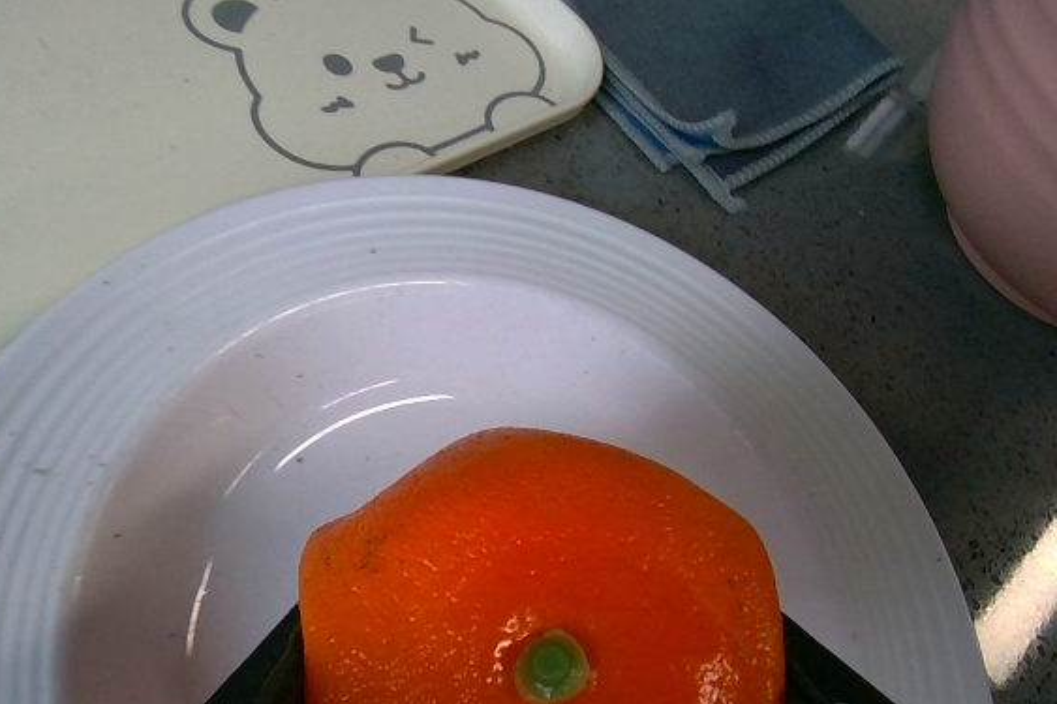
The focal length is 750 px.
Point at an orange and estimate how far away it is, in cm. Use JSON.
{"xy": [558, 550], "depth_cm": 8.1}
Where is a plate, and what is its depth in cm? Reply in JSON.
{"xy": [107, 515], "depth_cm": 13.9}
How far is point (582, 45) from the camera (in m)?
0.267
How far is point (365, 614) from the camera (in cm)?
8.0
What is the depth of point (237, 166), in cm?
21.7
